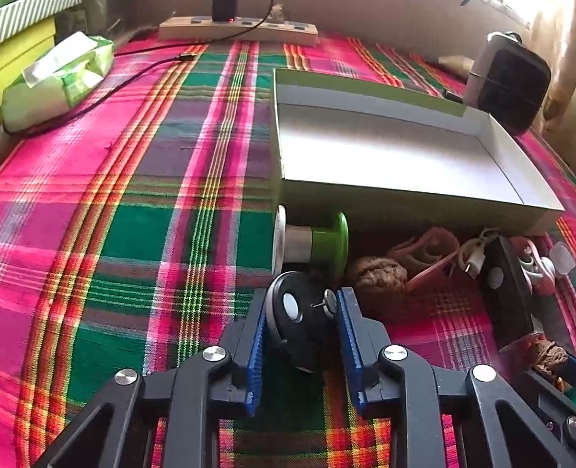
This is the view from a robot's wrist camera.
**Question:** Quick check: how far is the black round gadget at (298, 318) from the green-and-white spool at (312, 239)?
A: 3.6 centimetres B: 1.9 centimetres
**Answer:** A

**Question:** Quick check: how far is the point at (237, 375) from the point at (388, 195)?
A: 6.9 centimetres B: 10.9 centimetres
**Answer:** B

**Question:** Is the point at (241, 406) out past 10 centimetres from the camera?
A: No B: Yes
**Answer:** A

